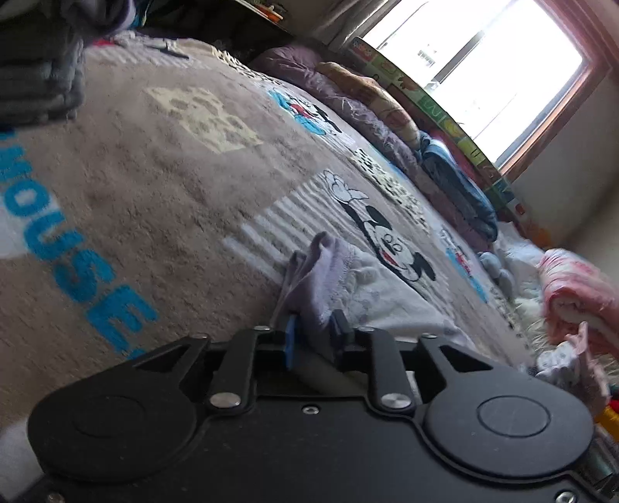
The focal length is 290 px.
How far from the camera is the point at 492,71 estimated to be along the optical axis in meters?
1.240

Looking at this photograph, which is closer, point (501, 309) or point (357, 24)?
point (501, 309)

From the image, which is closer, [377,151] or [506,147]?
[377,151]

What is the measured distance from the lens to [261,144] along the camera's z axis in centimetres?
34.9

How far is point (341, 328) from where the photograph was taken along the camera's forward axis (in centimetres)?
11.7

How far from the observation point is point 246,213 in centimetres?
21.9

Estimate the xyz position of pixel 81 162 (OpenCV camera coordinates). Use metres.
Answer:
(-0.144, -0.054, 0.132)

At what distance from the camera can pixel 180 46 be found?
438 mm

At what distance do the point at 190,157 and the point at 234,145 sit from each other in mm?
85

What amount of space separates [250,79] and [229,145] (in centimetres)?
42.9

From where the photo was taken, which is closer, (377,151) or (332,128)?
(332,128)

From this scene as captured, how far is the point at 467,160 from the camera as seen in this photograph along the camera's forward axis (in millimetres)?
1397

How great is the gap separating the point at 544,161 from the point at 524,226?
1.479 ft

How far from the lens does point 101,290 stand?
0.103 m

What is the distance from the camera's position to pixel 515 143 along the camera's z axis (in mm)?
1392

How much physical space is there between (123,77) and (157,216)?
223 mm

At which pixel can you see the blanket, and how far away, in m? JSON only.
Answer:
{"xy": [155, 194], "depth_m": 0.165}

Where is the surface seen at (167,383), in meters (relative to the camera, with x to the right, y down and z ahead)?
(-0.037, 0.034, 0.062)
